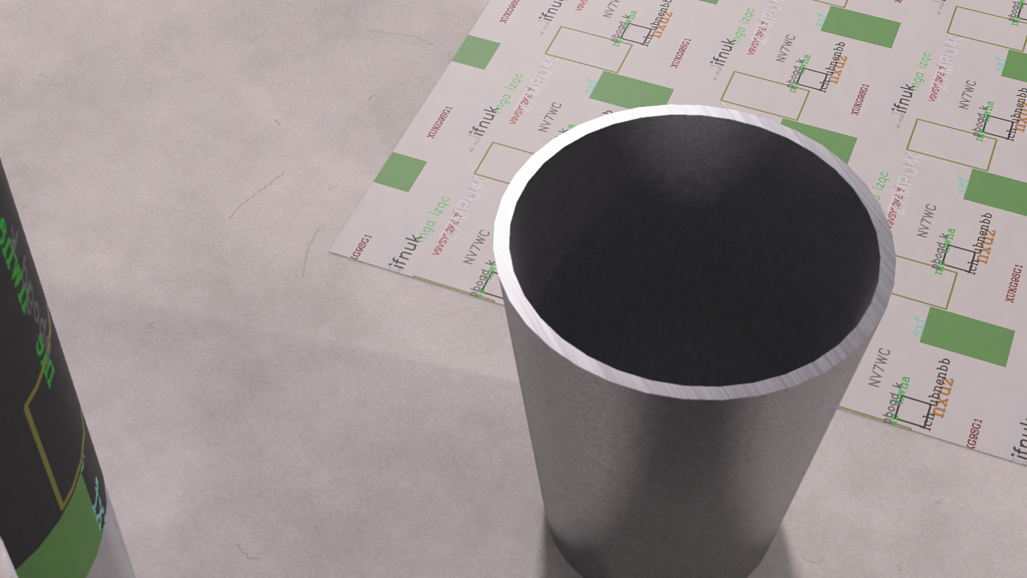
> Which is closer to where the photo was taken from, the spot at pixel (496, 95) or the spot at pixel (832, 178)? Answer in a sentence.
It's the spot at pixel (832, 178).
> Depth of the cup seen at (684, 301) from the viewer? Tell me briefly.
Estimated at 37.7cm.
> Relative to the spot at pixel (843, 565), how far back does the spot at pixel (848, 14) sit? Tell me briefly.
13.1cm more distance.
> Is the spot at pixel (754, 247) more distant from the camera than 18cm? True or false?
True.
